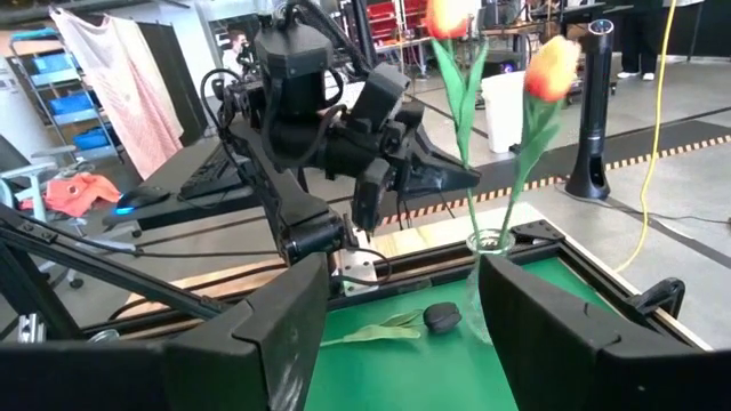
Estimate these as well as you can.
| Image up/down needed from the gripper's centerline for the leaf at (x=402, y=319) | down |
| gripper advance to level with the leaf at (x=402, y=319) | 12 in |
